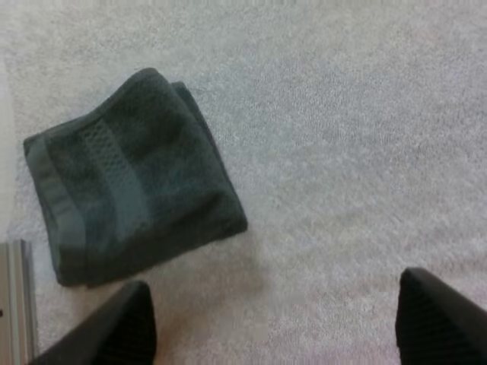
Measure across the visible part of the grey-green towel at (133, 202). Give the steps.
Actual size ≈ 13.7 cm
Edges: (97, 108), (157, 262)
Size in the image = √((157 − 97)² + (262 − 108)²) = 165 px
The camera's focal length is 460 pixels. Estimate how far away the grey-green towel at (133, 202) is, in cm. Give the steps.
Distance from the camera = focal length × actual size / size in the image = 460 × 13.7 / 165 = 38.2 cm
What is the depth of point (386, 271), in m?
0.36
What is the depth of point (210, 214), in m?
0.35
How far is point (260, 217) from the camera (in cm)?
38.8
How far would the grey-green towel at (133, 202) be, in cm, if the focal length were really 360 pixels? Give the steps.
Distance from the camera = focal length × actual size / size in the image = 360 × 13.7 / 165 = 29.9 cm
